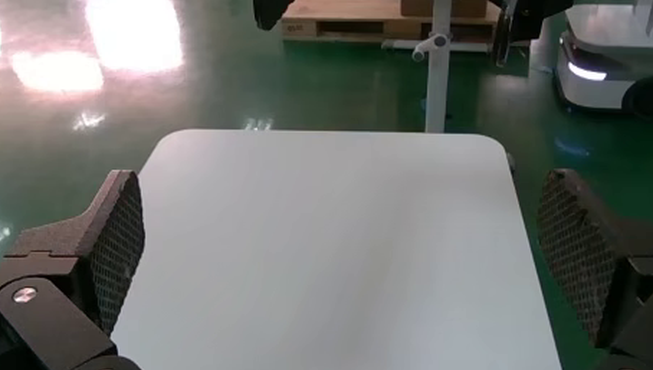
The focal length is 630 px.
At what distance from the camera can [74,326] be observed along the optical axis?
0.10 meters

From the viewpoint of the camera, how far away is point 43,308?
0.10 m

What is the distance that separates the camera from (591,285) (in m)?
0.14

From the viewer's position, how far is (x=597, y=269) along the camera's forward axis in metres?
0.13

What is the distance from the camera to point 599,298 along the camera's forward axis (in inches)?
5.20

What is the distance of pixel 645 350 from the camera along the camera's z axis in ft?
0.31
